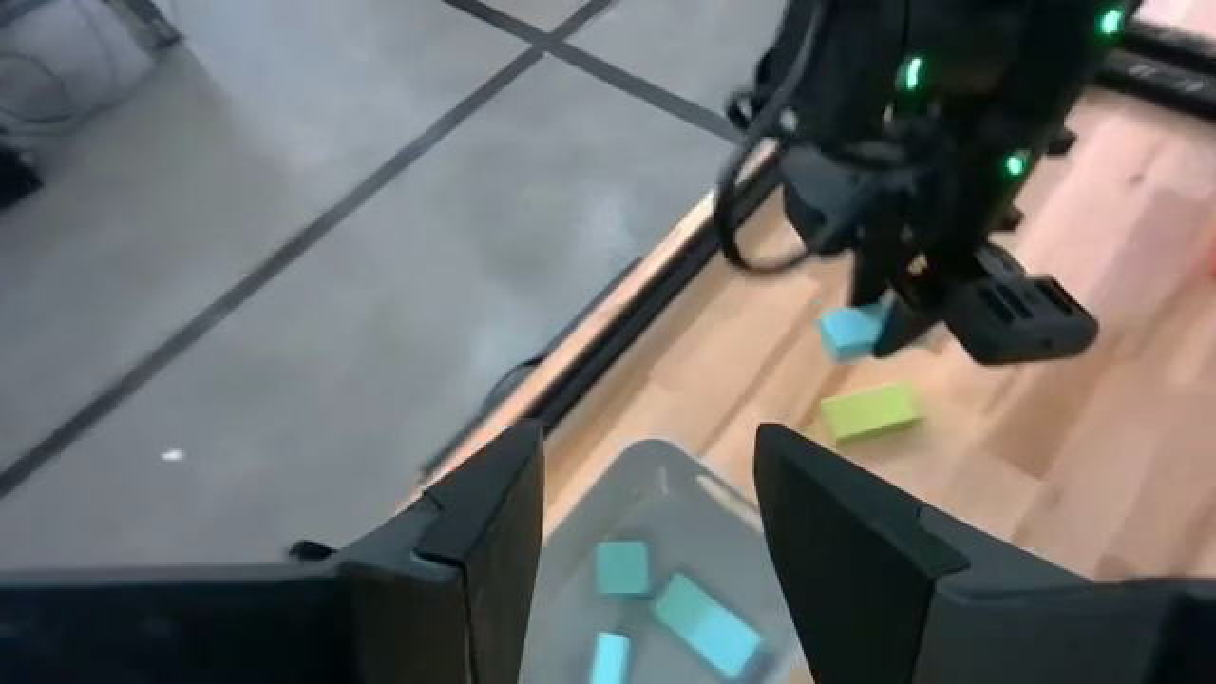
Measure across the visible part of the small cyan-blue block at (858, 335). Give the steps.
Actual span ≈ 3.1 cm
Endpoints: (854, 308), (863, 357)
Span in pixels = sqrt((863 - 854)^2 + (357 - 308)^2) = 50 px
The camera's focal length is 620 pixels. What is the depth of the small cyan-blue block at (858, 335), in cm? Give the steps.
Distance = focal length * actual span / span in pixels = 620 * 3.1 / 50 = 38.4 cm
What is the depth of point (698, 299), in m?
0.493
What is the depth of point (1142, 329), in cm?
43.6
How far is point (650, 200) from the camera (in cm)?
167.3
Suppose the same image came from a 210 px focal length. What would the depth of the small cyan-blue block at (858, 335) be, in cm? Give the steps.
Distance = focal length * actual span / span in pixels = 210 * 3.1 / 50 = 13.0 cm
